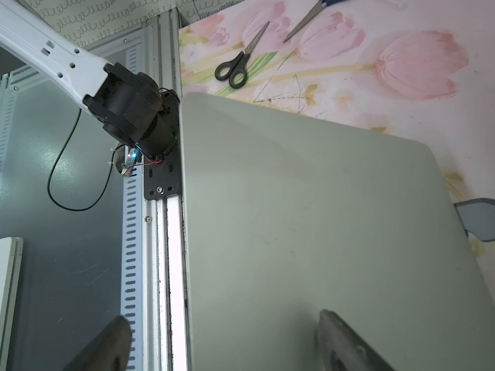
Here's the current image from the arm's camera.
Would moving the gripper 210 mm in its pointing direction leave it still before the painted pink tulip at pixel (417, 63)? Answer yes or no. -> Yes
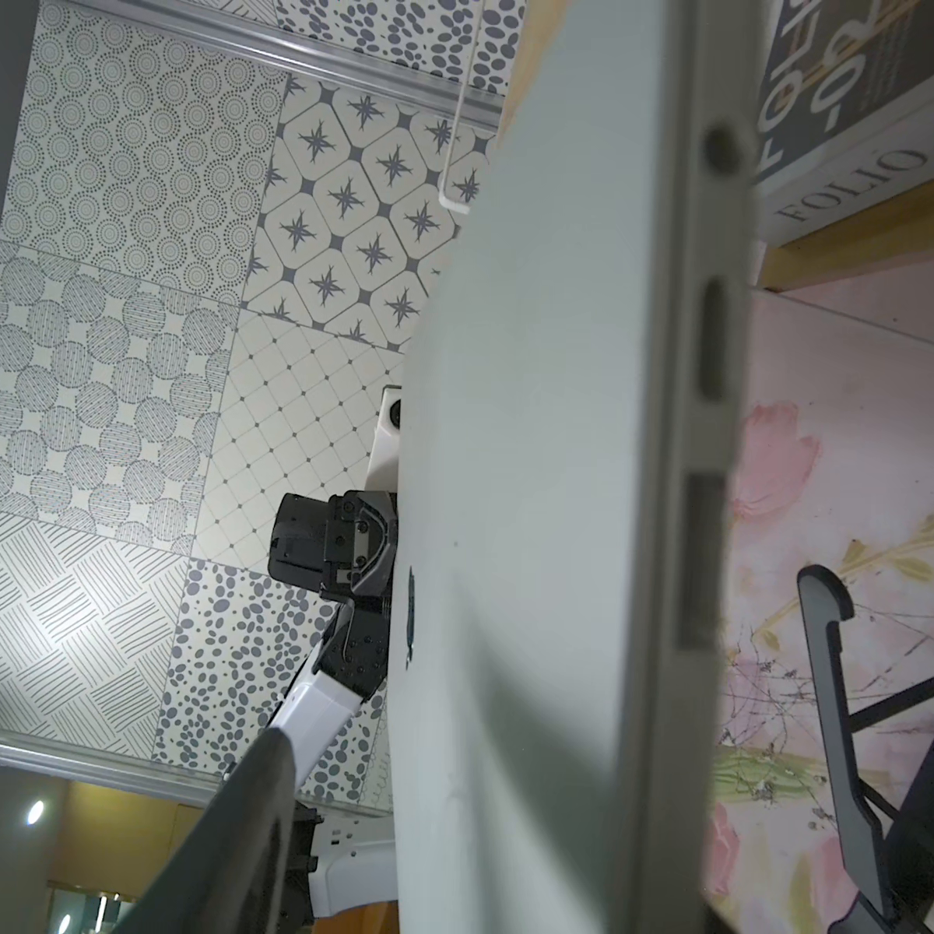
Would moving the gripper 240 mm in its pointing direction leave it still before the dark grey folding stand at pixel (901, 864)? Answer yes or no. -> No
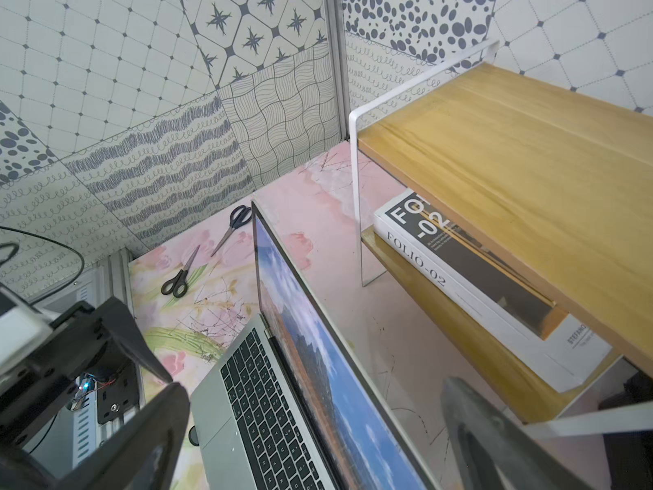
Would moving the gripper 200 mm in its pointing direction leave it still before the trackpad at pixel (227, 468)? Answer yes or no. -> No
